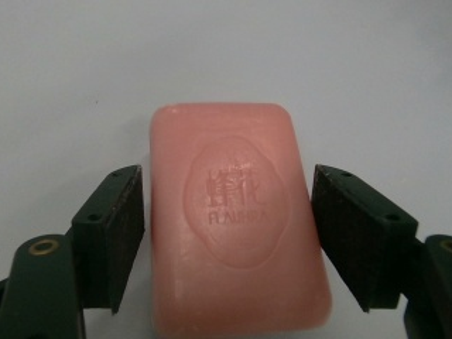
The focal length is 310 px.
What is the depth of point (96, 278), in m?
0.07
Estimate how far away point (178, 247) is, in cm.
7.5
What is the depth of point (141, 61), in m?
0.15
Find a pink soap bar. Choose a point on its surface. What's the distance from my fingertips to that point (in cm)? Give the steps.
Where the fingertips would meet: pixel (221, 190), depth ~ 11.4 cm
Pink soap bar: pixel (242, 284), depth ~ 7.3 cm
Forward = object depth - fingertip depth = 7.3 - 11.4 = -4.1 cm
Right of the fingertips ~ 0.2 cm
Down from the fingertips ~ 2.0 cm
Total distance = sqrt(forward**2 + right**2 + down**2) = sqrt((-4.1)**2 + 0.2**2 + 2.0**2) = 4.6 cm
